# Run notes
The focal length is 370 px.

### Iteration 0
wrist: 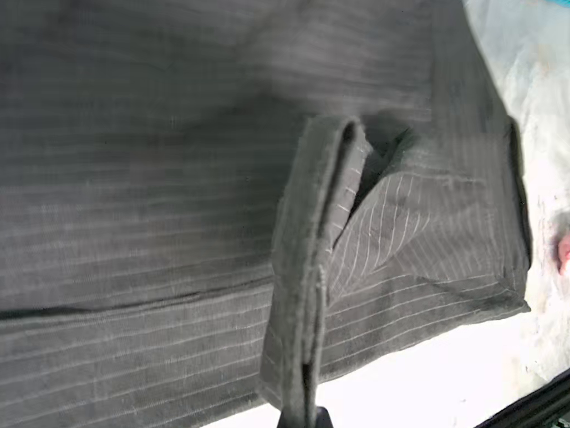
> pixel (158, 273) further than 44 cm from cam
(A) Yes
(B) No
B

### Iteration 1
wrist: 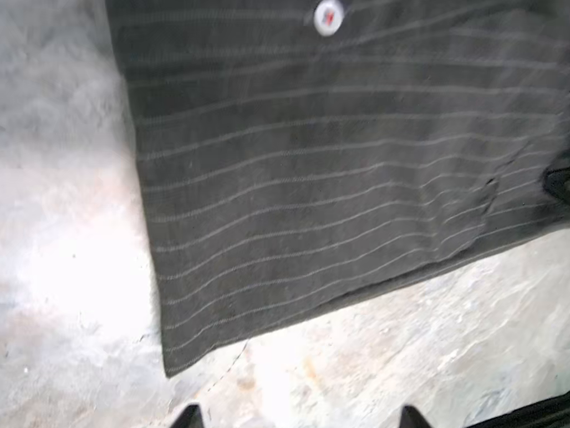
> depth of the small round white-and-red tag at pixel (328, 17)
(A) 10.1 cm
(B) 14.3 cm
B
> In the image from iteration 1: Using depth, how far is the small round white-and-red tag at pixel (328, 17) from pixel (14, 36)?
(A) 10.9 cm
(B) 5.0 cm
A
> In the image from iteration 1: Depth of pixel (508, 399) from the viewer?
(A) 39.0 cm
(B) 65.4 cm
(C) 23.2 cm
A
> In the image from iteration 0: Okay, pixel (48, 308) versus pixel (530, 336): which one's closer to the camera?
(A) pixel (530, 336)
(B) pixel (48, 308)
B
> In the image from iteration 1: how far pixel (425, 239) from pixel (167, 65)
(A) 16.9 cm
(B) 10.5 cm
A
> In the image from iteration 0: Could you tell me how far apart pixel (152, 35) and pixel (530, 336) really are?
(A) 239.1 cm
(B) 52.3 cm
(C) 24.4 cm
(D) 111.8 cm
B
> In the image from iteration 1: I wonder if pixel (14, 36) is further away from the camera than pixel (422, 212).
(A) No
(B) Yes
A
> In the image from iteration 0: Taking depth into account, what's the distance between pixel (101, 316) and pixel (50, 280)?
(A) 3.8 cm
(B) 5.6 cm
A
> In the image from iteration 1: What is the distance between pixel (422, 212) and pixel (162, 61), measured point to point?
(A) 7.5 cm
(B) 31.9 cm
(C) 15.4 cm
C
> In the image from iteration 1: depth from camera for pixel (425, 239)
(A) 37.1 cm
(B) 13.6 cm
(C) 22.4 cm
C
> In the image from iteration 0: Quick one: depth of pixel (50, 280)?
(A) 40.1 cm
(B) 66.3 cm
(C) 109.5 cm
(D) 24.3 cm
D
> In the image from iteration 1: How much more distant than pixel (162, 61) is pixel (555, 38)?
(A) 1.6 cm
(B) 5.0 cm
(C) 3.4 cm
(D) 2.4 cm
B
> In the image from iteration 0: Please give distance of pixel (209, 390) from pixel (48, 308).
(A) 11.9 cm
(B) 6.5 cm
A
